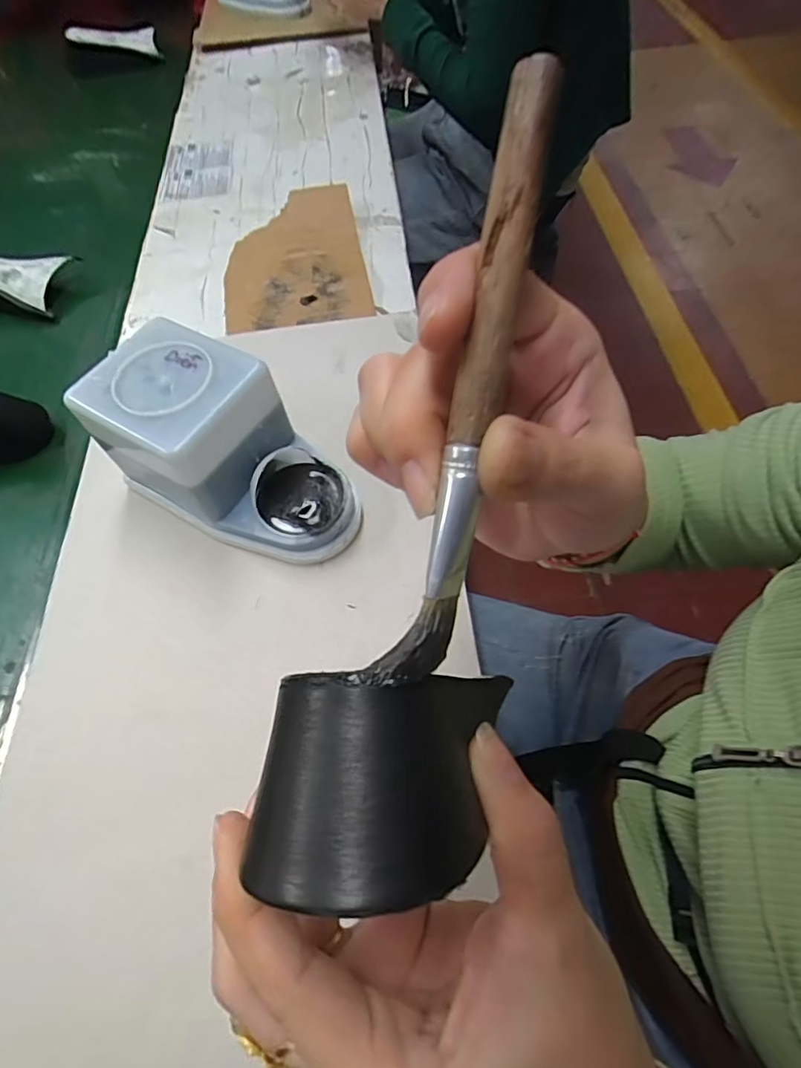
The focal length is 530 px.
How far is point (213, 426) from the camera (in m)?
0.332
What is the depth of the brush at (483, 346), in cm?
12.2
